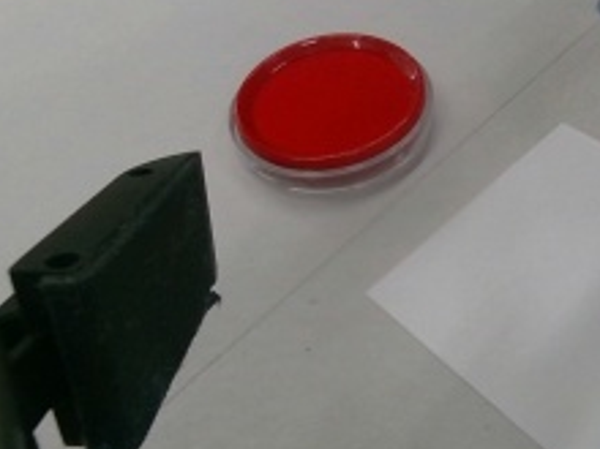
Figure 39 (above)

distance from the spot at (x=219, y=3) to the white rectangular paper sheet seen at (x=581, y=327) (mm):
243
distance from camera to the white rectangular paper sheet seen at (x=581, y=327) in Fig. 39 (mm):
166
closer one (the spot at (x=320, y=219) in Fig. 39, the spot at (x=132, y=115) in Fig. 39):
spot at (x=320, y=219) in Fig. 39
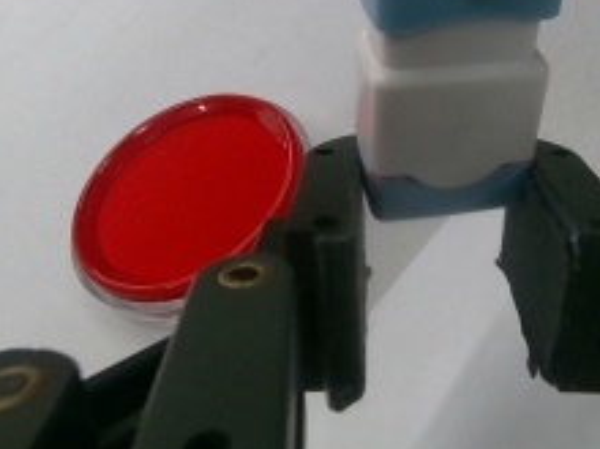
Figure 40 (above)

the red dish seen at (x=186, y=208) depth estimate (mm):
185
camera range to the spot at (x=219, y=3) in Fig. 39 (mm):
317
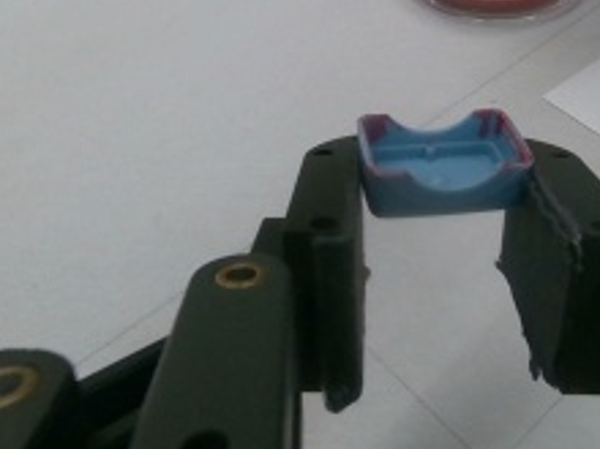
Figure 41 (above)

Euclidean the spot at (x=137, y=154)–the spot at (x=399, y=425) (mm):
127
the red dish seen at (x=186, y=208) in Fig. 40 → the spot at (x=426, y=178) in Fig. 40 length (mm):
101
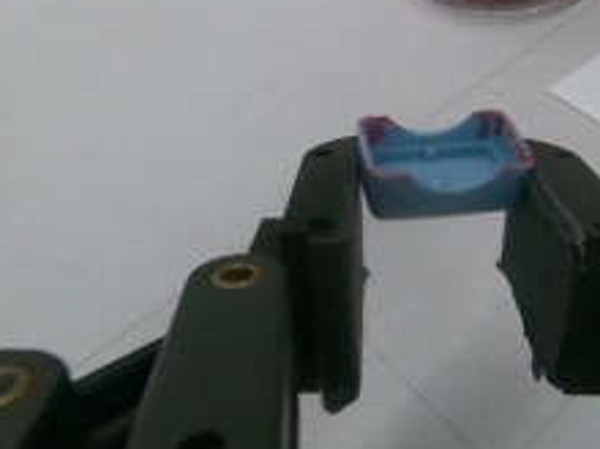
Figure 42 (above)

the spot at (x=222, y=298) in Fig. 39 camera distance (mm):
202
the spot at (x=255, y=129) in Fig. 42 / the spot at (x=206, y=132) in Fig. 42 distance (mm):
16
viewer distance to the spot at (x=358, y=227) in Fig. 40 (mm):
85
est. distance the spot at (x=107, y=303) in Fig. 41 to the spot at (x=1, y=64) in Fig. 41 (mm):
131
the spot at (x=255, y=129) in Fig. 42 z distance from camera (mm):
203
